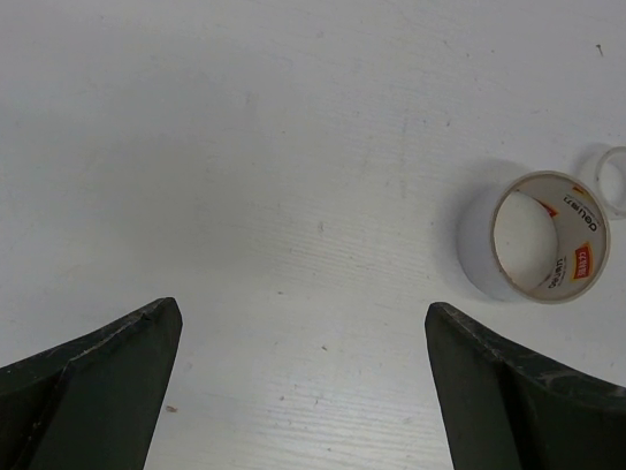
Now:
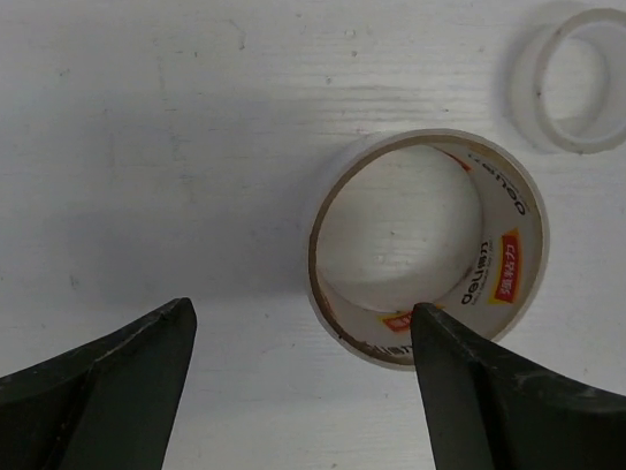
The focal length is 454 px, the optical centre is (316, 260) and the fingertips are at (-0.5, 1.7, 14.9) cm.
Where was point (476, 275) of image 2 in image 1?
[556, 276]
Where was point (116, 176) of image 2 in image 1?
[366, 172]
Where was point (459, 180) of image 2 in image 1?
[547, 222]
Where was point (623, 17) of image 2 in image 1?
out of view
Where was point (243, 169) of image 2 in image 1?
[435, 186]
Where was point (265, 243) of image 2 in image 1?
[437, 231]
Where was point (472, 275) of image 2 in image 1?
[552, 277]
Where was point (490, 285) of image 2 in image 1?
[569, 275]
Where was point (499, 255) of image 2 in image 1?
[573, 260]
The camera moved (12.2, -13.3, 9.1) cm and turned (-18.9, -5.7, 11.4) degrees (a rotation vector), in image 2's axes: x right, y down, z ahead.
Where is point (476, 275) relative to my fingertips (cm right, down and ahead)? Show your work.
Same point in image 1: (556, 276)
Lens distortion: small
Corrected for the turn = (556, 276) rotated by (18.9, 5.7, -11.4) degrees = (618, 59)
Shift in y = 59 - 275 = -216 px
Pixels from centre = 59 - 260 = -201 px
Depth = (focal length * move down - pixels from centre * move ahead) / shift = (454 * (-13.3) - (-201) * 9.1) / (-216) = (-6038.2 - (-1829.1)) / (-216) = -4209.1 / (-216) = 19.5 cm
Right of the camera = (x - centre x) * depth / focal length = (476 - 316) * 19.5 / 454 = 6.9 cm
Down from the camera = (y - centre y) * depth / focal length = (275 - 260) * 19.5 / 454 = 0.6 cm
From the fingertips = (right, down, depth) - fingertips = (6.9, 0.6, 19.5) - (-0.5, 1.7, 14.9) = (7.4, -1.1, 4.6) cm
Between the fingers? no
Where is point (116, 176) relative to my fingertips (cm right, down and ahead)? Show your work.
Same point in image 1: (366, 172)
Lens distortion: small
Corrected for the turn = (366, 172) rotated by (18.9, 5.7, -11.4) degrees = (385, -18)
Shift in x = 385 - 116 = 269 px
Pixels from centre = 385 - 316 = 69 px
Depth = (focal length * move right - pixels from centre * move ahead) / shift = (454 * 12.2 - 69 * 9.1) / 269 = (5538.8 - 627.9) / 269 = 4910.9 / 269 = 18.3 cm
Right of the camera = (x - centre x) * depth / focal length = (116 - 316) * 18.3 / 454 = -8.1 cm
Down from the camera = (y - centre y) * depth / focal length = (176 - 260) * 18.3 / 454 = -3.4 cm
From the fingertips = (right, down, depth) - fingertips = (-8.1, -3.4, 18.3) - (-0.5, 1.7, 14.9) = (-7.6, -5.1, 3.4) cm
Between the fingers? no
